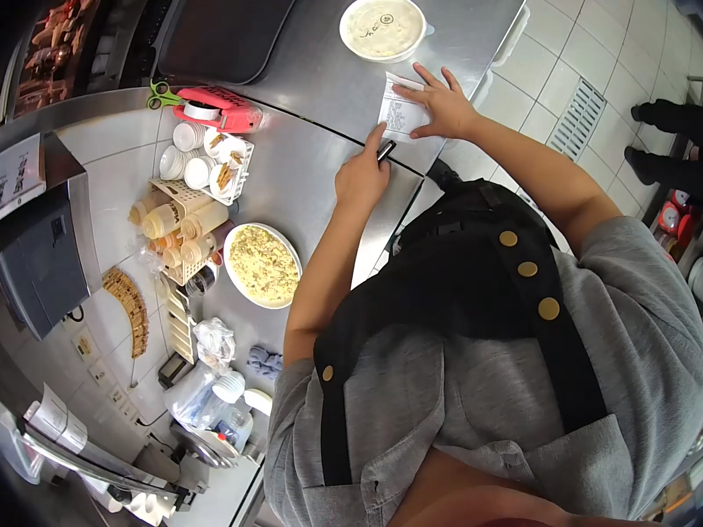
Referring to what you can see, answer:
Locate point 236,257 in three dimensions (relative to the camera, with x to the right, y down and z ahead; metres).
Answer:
(-0.285, -0.015, 0.625)

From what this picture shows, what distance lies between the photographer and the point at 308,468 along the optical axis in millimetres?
175

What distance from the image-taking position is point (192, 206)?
1.745 ft

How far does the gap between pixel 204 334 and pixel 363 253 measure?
2.273ft

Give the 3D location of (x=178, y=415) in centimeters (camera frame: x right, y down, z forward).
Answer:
(-73.3, 62.6, 82.0)

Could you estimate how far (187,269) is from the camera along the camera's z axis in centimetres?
62.7

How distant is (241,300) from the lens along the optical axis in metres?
1.106

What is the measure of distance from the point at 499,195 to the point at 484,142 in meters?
0.112

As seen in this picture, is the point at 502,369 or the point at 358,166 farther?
the point at 358,166

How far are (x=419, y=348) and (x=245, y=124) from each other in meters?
0.532

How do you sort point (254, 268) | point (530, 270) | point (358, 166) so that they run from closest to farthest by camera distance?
point (530, 270) < point (358, 166) < point (254, 268)

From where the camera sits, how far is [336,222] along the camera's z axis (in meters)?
0.419

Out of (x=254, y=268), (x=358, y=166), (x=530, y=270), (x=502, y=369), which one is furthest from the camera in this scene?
(x=254, y=268)

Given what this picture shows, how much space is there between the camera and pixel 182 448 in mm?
1270

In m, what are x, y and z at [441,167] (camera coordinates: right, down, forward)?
(0.414, -0.449, 1.154)

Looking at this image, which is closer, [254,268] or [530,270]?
[530,270]

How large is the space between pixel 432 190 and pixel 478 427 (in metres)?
1.172

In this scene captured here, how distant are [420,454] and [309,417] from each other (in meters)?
0.121

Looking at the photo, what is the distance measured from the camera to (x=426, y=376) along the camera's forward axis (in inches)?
6.85

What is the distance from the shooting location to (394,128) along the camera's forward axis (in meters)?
0.449

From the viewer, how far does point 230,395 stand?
3.087ft

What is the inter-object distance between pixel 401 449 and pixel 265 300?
631mm
